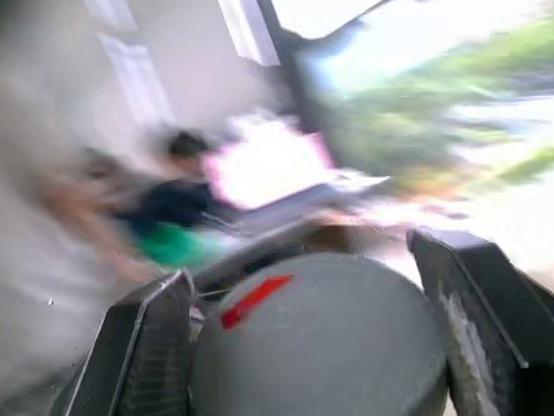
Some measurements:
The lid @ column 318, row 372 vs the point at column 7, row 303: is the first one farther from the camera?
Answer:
Nope
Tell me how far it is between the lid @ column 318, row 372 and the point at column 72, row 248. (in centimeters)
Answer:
~99.1 cm
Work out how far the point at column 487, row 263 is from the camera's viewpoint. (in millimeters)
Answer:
~76 mm
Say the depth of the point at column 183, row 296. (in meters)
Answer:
~0.107 m
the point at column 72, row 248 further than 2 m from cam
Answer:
Nope
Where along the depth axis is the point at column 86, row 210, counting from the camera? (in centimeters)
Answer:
~100.3 cm
